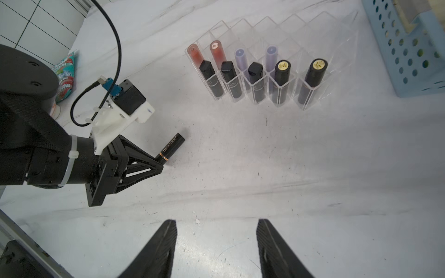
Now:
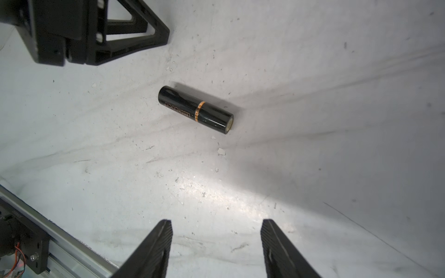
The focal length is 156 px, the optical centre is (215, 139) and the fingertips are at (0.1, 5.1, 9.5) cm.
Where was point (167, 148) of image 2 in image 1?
[165, 215]
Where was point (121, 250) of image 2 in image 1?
out of view
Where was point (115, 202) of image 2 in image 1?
[121, 252]
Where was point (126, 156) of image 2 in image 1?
[137, 217]
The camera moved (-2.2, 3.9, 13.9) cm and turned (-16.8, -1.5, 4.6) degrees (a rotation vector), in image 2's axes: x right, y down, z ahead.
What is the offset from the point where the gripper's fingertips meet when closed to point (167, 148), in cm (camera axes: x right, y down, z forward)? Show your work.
Same point in image 1: (165, 215)
Lens distortion: small, but non-square pixels can throw off triangulation
Depth ~ 18.1 cm
Right of the camera = (x - centre x) * depth / focal length = (167 - 215) * 18.1 / 156 = -5.6 cm
Down from the camera = (y - centre y) * depth / focal length = (148 - 139) * 18.1 / 156 = 1.0 cm
Offset = (right, down, depth) - fingertips = (-5.6, 1.0, 18.1) - (0.1, 5.1, 9.5) = (-5.7, -4.1, 8.6) cm
If I closed now, would that point be between the fingertips? no
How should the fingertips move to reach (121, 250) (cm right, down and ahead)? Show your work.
Same point in image 1: out of view, so can't triangulate
Depth ~ 21.4 cm
Right of the camera ~ -13.0 cm
Down from the camera ~ 14.4 cm
Offset = (right, down, depth) - fingertips = (-13.0, 14.4, 21.4) - (0.1, 5.1, 9.5) = (-13.1, 9.3, 11.9) cm
If I closed now, would that point be between the fingertips? no
